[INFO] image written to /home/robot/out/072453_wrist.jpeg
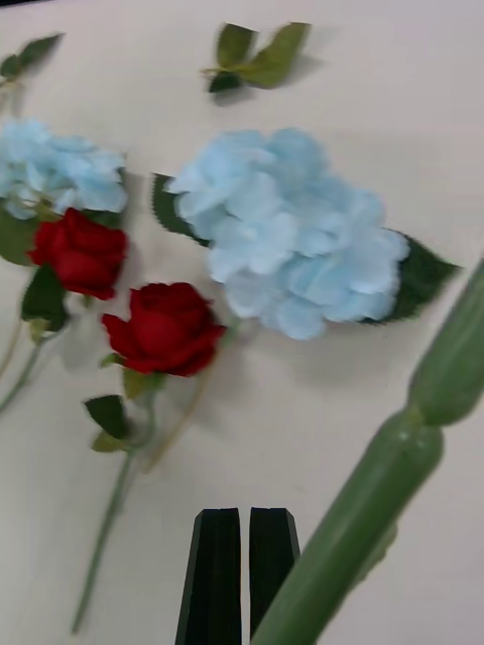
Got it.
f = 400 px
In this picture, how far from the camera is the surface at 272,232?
Somewhere near 8.1 inches.

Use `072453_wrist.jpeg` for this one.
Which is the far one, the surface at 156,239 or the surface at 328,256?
I'd go with the surface at 156,239.

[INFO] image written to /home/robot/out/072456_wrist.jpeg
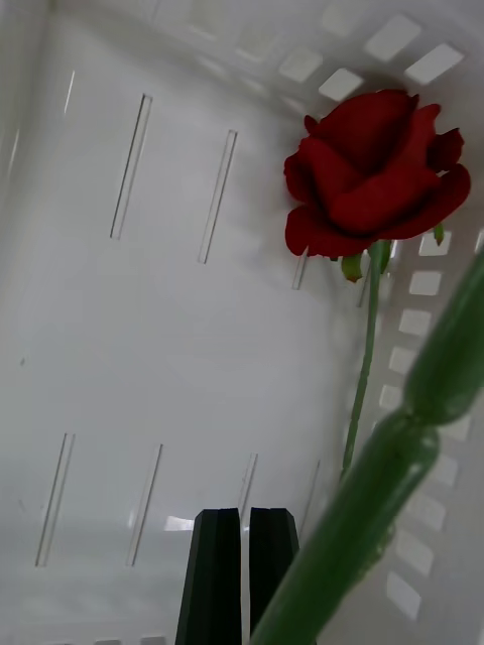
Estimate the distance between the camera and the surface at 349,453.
It's 10.1 inches away.

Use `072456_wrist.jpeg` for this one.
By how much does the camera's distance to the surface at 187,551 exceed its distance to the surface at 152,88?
The surface at 187,551 is 1.4 inches farther back.

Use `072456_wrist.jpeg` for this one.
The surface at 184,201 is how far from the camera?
Roughly 8.2 inches.

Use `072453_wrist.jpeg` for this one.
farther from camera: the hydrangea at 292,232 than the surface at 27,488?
Nope.

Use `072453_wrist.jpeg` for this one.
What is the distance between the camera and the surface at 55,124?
The depth is 19.0 inches.

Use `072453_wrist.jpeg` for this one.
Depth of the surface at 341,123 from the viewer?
The camera is 11.8 inches from the surface at 341,123.

